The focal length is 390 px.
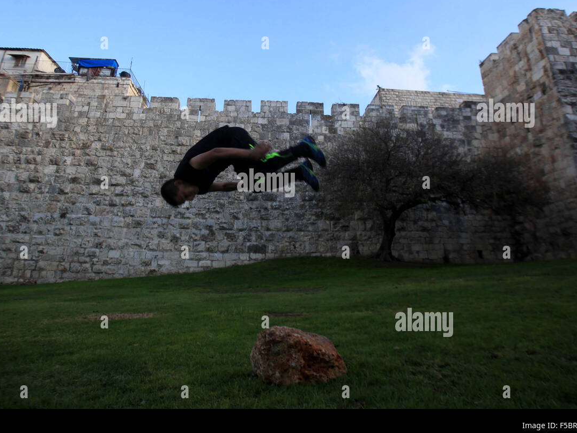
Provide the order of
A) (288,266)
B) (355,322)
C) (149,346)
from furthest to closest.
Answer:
(288,266) > (355,322) > (149,346)

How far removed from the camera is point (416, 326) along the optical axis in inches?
229

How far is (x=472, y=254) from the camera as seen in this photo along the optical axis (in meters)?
16.2

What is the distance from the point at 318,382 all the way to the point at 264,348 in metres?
0.60

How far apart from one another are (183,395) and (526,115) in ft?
57.6

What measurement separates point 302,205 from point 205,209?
397 centimetres

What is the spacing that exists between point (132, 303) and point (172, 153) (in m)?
8.66

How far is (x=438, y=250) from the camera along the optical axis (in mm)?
15998

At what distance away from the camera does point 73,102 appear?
16.8 m

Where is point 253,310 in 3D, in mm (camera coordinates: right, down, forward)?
(-680, 1818, 7594)

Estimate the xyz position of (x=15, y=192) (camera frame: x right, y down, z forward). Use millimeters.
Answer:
(-11164, -965, 15346)

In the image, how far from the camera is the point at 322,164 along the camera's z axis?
4.10m

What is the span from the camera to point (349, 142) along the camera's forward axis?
50.3ft

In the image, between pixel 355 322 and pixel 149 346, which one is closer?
pixel 149 346

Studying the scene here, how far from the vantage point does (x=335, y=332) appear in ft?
18.6

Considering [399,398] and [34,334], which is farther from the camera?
[34,334]

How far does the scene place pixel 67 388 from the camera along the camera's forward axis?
3.68m

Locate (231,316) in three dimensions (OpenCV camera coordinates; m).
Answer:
(-1.04, 1.81, 7.09)

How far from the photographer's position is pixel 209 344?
518 cm

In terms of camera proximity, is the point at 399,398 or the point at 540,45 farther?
the point at 540,45

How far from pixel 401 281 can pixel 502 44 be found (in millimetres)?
13038

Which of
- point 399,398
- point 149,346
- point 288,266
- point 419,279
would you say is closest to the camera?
point 399,398
